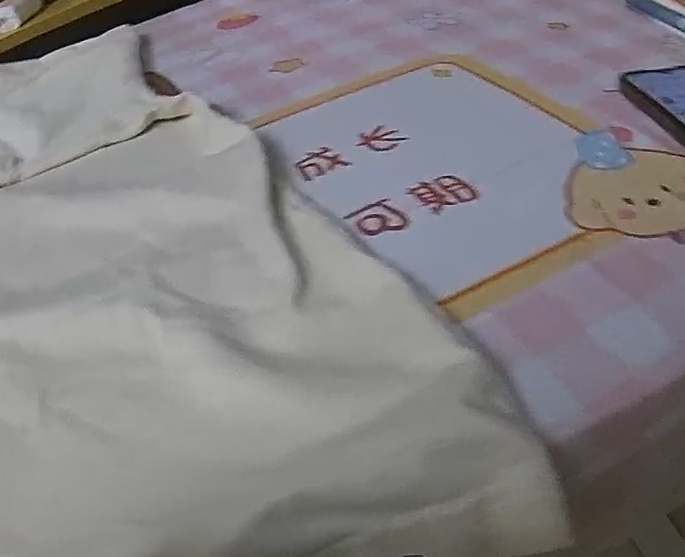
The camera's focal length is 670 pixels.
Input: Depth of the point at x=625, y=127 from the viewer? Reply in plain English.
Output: Measured from the camera, the point at x=625, y=127 is 34.5cm away.
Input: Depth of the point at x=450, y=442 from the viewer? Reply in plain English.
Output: Measured from the camera, the point at x=450, y=442 is 19.6cm away.
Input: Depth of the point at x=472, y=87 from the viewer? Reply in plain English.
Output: Measured from the camera, the point at x=472, y=87 is 39.4cm away.
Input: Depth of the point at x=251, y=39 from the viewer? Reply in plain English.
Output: Measured from the camera, the point at x=251, y=39 is 51.4cm away.
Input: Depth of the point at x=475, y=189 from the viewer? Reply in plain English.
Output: Measured from the camera, the point at x=475, y=189 is 31.5cm away.
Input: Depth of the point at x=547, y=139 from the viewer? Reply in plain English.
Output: Measured from the camera, the point at x=547, y=139 is 34.2cm away.
